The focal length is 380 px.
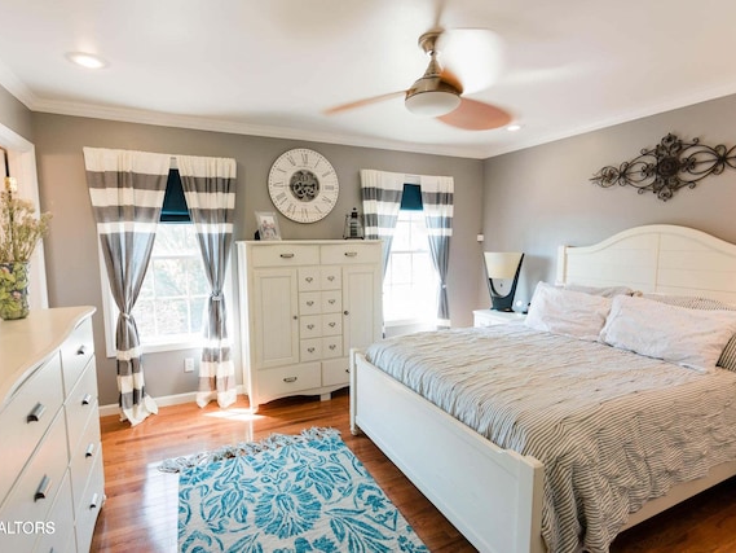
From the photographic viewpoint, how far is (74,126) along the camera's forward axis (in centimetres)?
286

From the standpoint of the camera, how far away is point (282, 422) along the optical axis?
3089mm

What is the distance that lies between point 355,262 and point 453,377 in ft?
5.70

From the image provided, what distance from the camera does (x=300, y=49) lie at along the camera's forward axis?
6.76 feet

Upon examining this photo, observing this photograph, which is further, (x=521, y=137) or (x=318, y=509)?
(x=521, y=137)

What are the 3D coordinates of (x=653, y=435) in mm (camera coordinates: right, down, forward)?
(1259, 702, 1735)

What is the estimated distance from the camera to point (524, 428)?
1595 millimetres

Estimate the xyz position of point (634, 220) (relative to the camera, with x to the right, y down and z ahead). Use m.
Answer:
(2.20, -0.46, 3.24)

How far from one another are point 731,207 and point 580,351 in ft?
4.79

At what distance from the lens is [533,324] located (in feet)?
10.5

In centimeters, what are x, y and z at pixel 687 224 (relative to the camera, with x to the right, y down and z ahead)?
(236, -38, 292)

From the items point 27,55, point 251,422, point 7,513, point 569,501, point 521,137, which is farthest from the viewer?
point 521,137

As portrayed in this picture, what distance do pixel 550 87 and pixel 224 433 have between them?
11.3ft

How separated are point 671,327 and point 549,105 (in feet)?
5.92

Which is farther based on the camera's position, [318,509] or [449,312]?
[449,312]

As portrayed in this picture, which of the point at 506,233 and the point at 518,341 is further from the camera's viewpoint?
the point at 506,233

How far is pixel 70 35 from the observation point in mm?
1860

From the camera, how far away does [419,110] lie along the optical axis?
207 cm

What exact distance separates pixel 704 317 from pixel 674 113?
161cm

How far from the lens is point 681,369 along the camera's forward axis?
221cm

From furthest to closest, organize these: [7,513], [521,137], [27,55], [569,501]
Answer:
[521,137] > [27,55] > [569,501] > [7,513]

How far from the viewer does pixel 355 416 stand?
9.48 feet

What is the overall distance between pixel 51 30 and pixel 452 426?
2.75m
